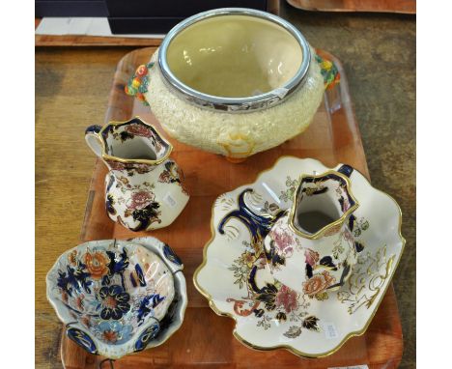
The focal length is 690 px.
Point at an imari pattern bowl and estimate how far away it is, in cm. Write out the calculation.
Location: (276, 299)
Edges: (193, 278), (402, 249)
Size in pixels = √((402 - 193)² + (278 - 249)²) = 211 px
Real size ≈ 24.3 cm
Distance = focal length × real size / size in pixels = 690 × 24.3 / 211 = 79.5 cm
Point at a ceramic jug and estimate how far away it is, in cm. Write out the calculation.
Location: (314, 236)
Edges: (299, 292), (332, 171)
Size in pixels = √((332 - 299)² + (292 - 171)²) = 125 px
Real size ≈ 13.6 cm
Distance = focal length × real size / size in pixels = 690 × 13.6 / 125 = 75.1 cm
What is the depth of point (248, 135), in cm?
83.1
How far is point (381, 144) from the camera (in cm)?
103.9
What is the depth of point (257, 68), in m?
1.000
